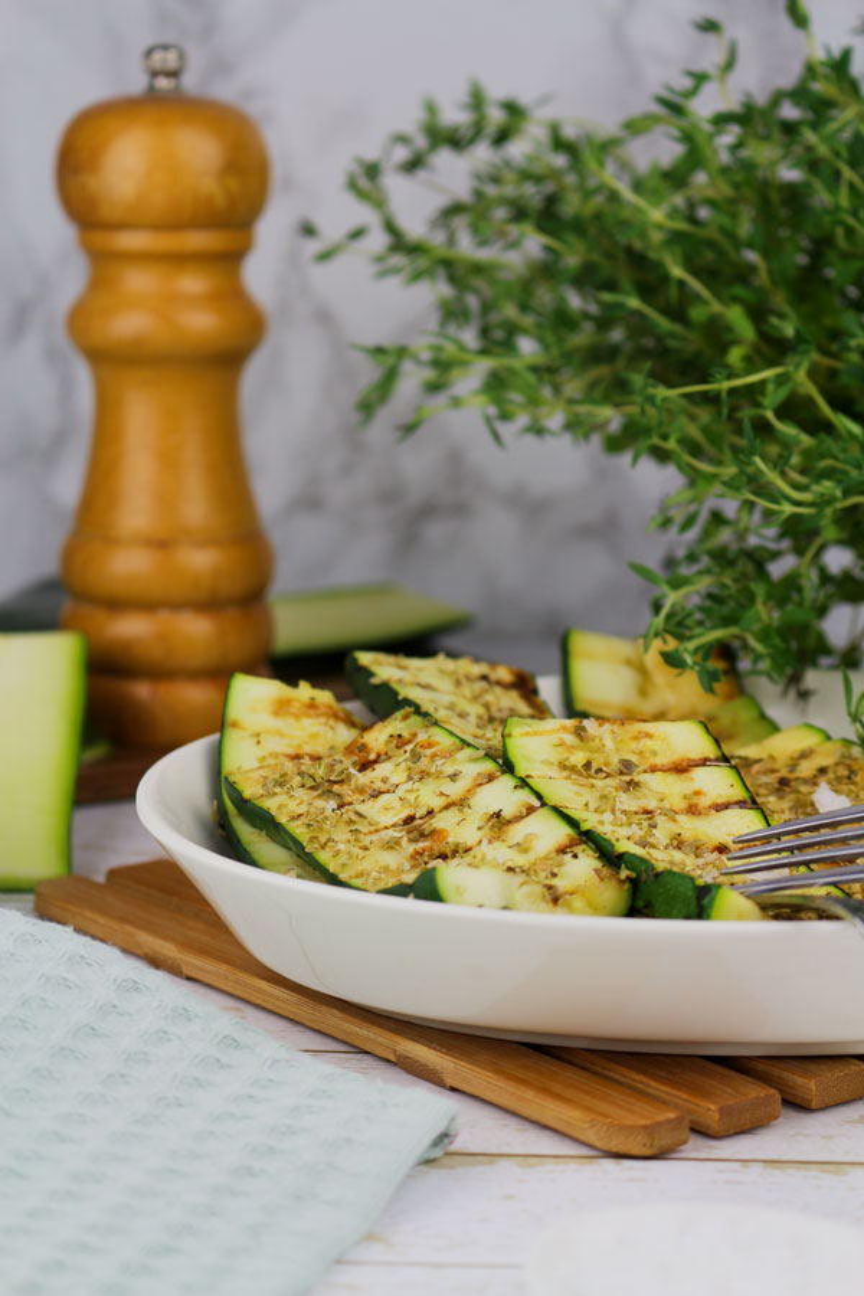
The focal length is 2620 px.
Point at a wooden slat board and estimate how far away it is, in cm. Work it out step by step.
Position in the image: (365, 1030)
Endpoints: (42, 886), (676, 1145)
Apparent size = sqrt((676 - 42)**2 + (1145 - 886)**2) = 685 px
Actual size ~ 15.4 cm
Distance from the camera = focal length * actual size / apparent size = 2620 * 15.4 / 685 = 58.9 cm
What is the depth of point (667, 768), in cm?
61.9
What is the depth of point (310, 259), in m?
1.028
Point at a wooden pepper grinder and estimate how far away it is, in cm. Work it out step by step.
Position in the image: (167, 408)
Endpoints: (162, 45), (167, 742)
Apparent size = sqrt((167 - 162)**2 + (742 - 45)**2) = 697 px
Actual size ~ 21.4 cm
Distance from the camera = focal length * actual size / apparent size = 2620 * 21.4 / 697 = 80.4 cm
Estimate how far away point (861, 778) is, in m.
0.666
